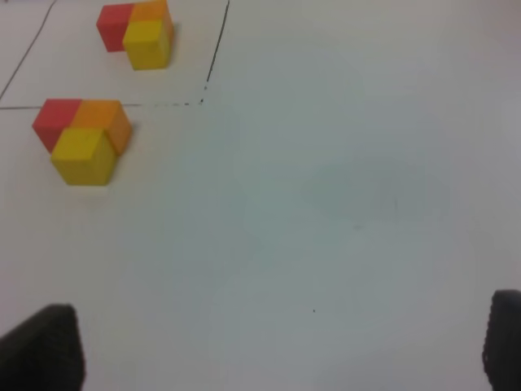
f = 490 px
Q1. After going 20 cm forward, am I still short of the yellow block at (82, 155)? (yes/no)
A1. yes

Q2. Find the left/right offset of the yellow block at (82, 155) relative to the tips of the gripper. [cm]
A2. left by 15.7 cm

